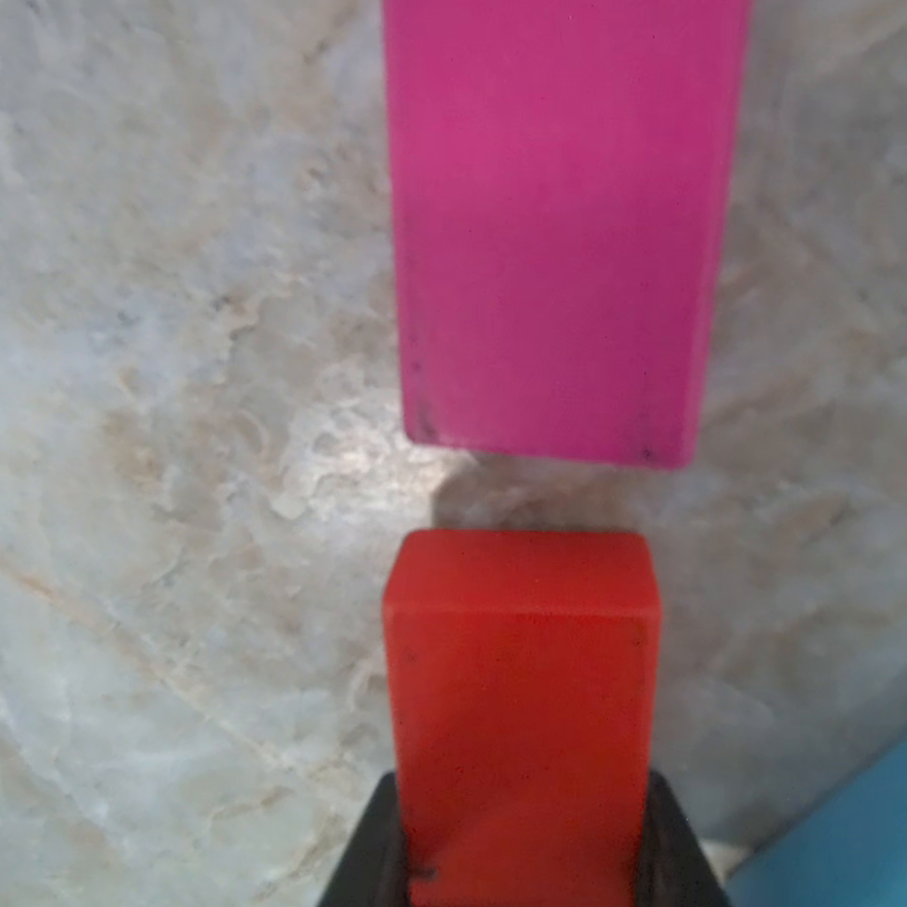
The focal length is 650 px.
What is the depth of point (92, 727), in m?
0.111
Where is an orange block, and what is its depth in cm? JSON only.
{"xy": [519, 617], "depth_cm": 6.9}
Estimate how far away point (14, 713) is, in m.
0.113
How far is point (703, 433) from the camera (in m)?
0.076
